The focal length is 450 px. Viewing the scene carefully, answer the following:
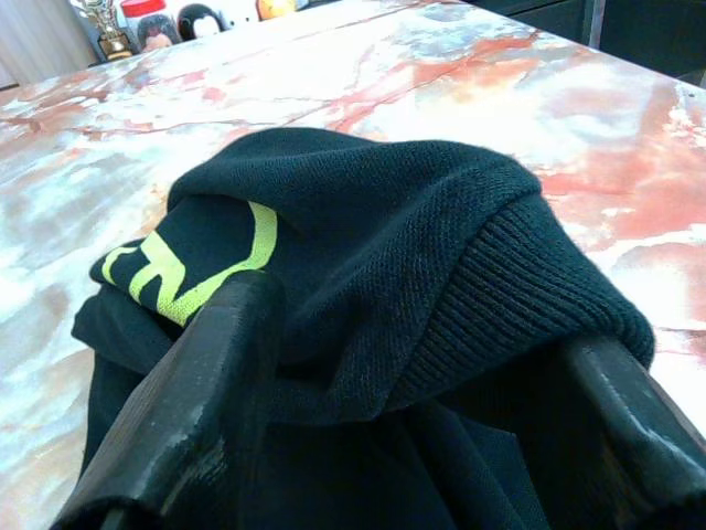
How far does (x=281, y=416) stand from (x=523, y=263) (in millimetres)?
60

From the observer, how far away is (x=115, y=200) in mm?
358

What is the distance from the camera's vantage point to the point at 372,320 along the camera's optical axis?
0.263 feet

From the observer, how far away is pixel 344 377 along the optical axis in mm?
83

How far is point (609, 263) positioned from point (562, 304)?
18.4cm

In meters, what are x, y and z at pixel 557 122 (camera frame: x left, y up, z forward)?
(-0.146, 0.107, 0.329)

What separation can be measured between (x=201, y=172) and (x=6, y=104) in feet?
2.181

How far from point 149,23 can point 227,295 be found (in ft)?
3.883

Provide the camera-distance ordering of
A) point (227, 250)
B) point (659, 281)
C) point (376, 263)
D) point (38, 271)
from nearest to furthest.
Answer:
1. point (376, 263)
2. point (227, 250)
3. point (659, 281)
4. point (38, 271)

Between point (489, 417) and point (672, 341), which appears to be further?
point (672, 341)

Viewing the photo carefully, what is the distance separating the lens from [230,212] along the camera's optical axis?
0.456 feet

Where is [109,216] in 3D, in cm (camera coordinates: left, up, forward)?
(18.9, 3.9, 34.0)

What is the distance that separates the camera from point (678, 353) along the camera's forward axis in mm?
182

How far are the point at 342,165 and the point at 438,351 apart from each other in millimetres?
50

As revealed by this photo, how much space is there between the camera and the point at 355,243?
4.01 inches

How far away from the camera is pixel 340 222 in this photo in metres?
0.106

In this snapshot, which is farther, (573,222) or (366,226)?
(573,222)

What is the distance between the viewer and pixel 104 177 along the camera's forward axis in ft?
1.289

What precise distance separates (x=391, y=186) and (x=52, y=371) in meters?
0.229

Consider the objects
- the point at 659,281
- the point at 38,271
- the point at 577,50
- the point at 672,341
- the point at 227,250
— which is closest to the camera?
the point at 227,250

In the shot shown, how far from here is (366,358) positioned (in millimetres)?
80

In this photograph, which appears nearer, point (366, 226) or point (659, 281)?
point (366, 226)

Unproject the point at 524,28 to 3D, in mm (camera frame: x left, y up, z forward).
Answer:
(-180, 261, 487)
